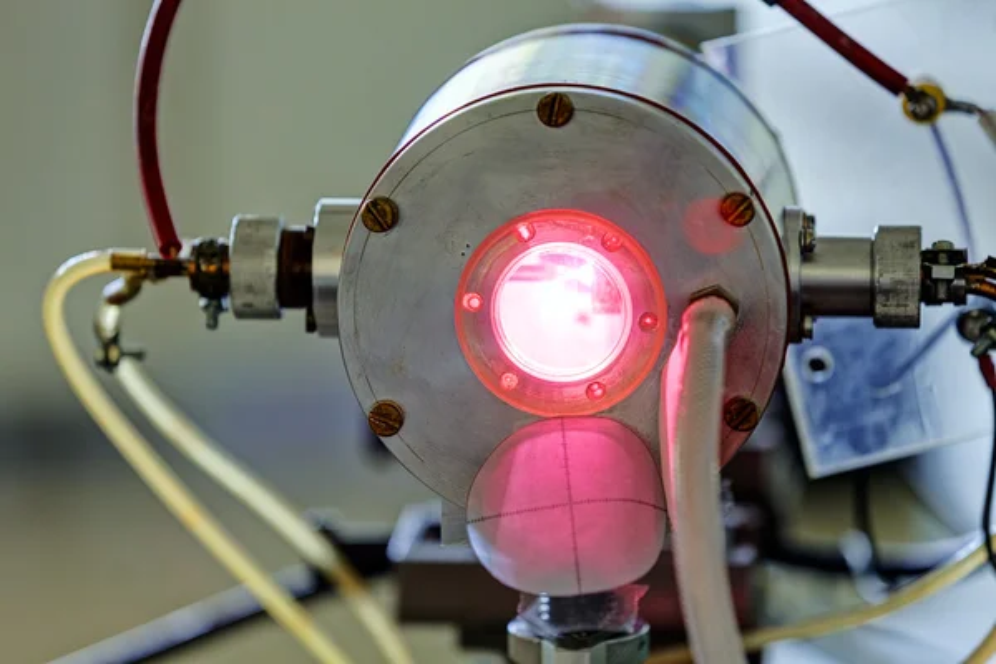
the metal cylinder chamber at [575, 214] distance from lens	384 mm
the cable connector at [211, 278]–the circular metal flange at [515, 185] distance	85 mm
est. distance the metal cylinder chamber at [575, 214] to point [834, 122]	201 mm
